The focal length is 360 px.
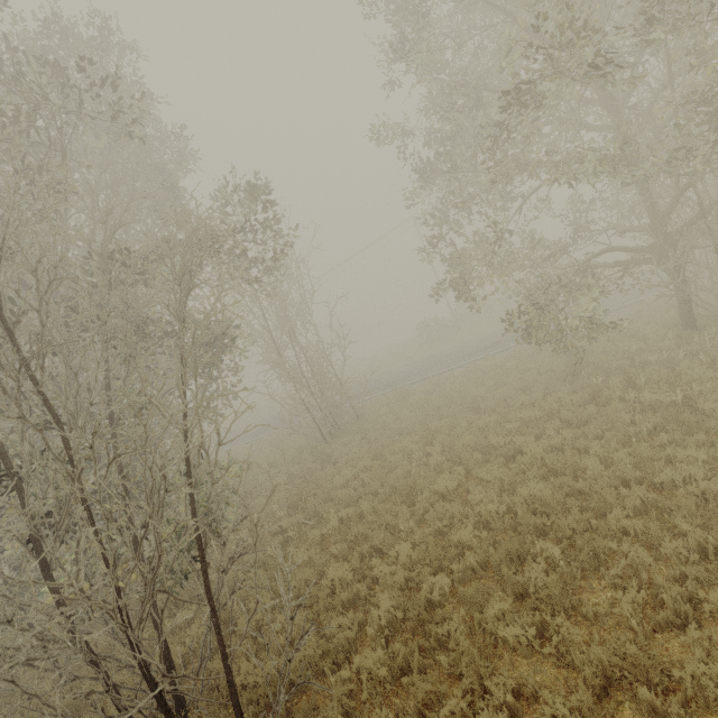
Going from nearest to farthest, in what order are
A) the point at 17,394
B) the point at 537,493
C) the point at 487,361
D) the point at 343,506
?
the point at 17,394 < the point at 537,493 < the point at 343,506 < the point at 487,361

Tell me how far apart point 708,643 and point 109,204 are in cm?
1386

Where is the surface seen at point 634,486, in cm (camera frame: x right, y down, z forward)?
(499, 231, 650)

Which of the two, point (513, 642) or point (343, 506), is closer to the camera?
point (513, 642)

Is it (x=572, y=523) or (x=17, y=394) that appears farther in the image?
(x=572, y=523)

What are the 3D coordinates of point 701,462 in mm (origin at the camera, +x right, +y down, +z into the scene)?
(6034, 1827, 6320)

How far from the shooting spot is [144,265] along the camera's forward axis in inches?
315

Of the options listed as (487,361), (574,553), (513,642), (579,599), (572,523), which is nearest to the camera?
(513,642)

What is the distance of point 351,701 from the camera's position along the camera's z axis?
194 inches

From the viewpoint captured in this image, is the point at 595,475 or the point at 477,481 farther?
the point at 477,481

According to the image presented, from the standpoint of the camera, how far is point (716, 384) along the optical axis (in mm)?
7645

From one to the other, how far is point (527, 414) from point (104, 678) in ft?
34.6

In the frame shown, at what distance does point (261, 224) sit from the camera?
9828 millimetres

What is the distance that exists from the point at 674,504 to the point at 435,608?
413 cm

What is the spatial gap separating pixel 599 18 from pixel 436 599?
15.4 metres

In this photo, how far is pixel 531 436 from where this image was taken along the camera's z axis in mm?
9398

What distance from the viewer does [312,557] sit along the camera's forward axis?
873cm

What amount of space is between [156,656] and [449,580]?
6096 millimetres

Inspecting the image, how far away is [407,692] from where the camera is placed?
5.07m

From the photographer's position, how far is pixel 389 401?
20.4 meters

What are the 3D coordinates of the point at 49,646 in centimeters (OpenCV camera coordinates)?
(-804, 748, 934)

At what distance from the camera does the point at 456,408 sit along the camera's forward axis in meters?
14.3

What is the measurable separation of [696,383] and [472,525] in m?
6.04
